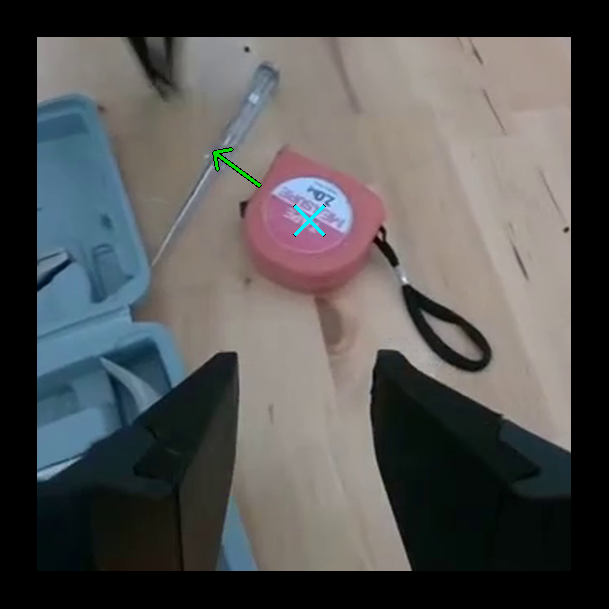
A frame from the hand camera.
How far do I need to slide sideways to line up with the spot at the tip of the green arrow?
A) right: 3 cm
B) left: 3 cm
B

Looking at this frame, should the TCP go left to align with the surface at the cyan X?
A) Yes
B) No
B

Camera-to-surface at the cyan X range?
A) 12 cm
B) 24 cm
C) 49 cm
B

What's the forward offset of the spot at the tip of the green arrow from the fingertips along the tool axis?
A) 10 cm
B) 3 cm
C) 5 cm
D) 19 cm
D

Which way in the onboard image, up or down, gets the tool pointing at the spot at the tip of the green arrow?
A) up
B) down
A

